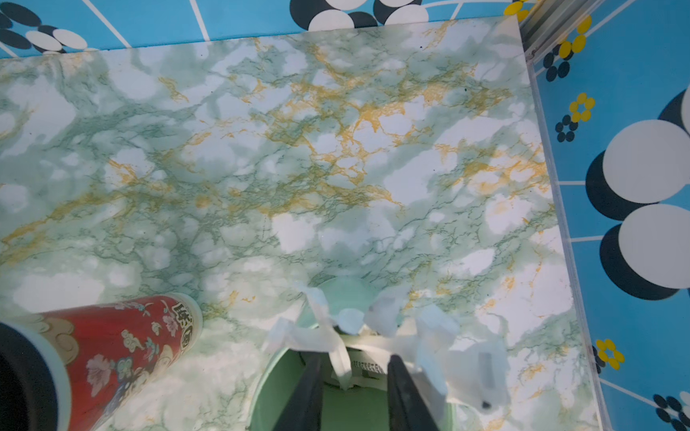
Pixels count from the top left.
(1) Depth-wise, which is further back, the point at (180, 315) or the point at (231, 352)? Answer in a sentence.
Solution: The point at (231, 352) is the more distant one.
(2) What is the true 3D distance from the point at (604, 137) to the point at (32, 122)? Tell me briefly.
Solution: 63.1 centimeters or so.
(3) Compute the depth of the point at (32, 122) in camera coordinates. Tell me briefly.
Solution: Roughly 28.4 centimeters.
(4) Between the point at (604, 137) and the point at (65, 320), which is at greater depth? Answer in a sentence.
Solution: The point at (604, 137) is farther.
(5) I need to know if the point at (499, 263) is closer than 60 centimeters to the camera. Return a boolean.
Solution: True
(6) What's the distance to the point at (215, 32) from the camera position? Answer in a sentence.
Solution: I'd estimate 30.4 centimeters.
